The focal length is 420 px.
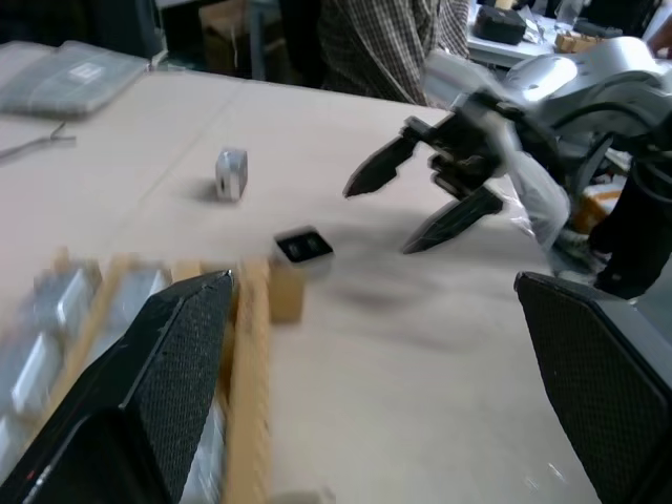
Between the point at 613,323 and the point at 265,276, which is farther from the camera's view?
the point at 265,276

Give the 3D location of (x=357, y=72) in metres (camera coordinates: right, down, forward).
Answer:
(0.046, -0.398, 0.915)

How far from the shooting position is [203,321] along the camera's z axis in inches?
3.24

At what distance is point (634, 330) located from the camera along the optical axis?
0.068m

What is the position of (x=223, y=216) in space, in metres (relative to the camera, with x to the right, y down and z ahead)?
(-0.104, -0.034, 0.384)

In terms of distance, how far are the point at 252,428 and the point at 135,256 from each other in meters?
0.195

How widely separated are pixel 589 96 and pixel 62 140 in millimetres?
514

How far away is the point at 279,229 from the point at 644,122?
0.998 feet

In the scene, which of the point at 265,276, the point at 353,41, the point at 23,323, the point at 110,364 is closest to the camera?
the point at 110,364

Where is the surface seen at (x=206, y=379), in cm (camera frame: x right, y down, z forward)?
(-2.6, 2.5, 8.4)

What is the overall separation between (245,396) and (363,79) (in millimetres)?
846

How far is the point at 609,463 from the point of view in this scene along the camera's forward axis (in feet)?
0.222

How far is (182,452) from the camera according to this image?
0.233 feet

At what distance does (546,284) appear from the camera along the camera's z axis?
3.56 inches

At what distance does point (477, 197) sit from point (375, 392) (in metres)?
0.145

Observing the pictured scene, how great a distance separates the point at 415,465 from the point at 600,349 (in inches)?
7.49

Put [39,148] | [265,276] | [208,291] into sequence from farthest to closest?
[39,148], [265,276], [208,291]

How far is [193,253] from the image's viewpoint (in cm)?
34.2

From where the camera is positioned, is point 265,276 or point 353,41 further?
point 353,41

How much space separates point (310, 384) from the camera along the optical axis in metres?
0.263

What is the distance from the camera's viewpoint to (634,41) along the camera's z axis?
324 millimetres

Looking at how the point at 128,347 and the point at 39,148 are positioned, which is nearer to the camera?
the point at 128,347

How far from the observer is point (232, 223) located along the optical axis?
378 millimetres
